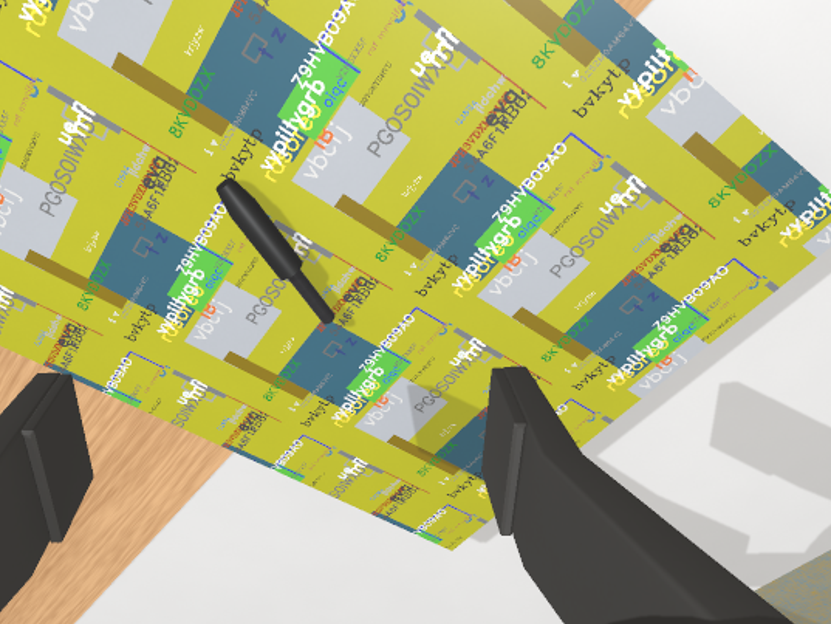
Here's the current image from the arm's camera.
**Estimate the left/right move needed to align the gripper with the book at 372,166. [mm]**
18 mm to the right

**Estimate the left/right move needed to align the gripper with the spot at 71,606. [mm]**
103 mm to the left

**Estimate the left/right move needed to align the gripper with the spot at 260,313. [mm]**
11 mm to the left

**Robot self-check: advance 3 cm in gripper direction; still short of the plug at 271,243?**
yes

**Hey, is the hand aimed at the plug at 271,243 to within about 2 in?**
yes

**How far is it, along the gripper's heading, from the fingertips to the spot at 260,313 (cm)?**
6.5 cm

